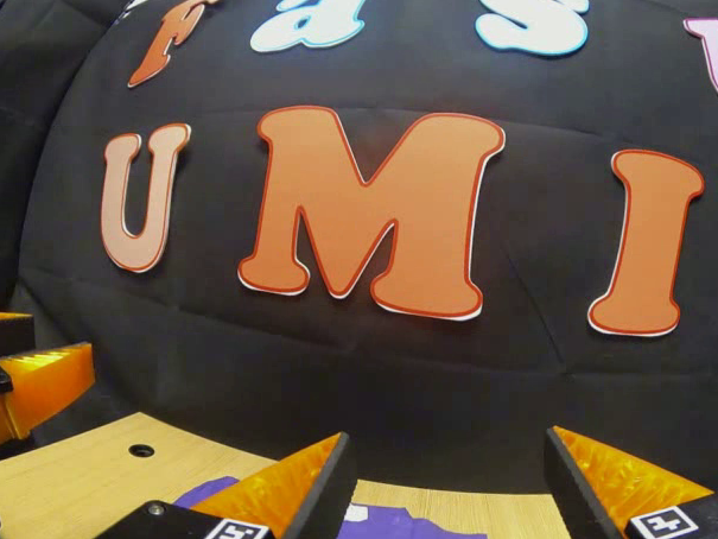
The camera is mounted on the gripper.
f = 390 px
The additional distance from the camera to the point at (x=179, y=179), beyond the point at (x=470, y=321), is 10.4 cm.
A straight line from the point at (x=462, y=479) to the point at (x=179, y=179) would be 74.8 cm long.
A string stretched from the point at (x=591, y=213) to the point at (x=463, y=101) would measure 24.0 cm.
